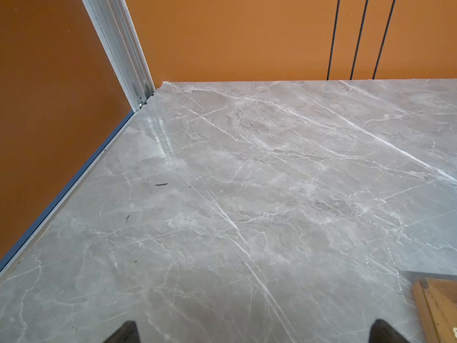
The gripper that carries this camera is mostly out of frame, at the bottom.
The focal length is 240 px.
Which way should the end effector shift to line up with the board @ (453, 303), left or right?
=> It's right for the board @ (453, 303).
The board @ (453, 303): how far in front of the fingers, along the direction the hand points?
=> Looks like 0.042m.
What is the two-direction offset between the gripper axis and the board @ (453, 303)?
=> Move 0.125m to the right and 0.034m down.
